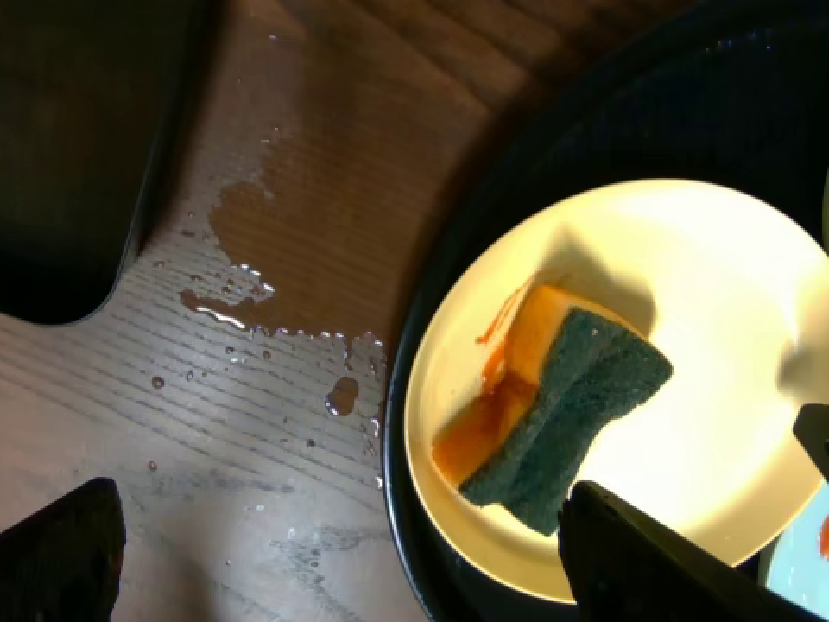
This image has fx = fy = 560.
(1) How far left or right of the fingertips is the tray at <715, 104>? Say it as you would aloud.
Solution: Right by fourteen centimetres
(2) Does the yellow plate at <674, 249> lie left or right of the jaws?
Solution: Right
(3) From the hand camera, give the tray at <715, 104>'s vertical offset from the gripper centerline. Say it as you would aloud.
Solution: Up by five centimetres
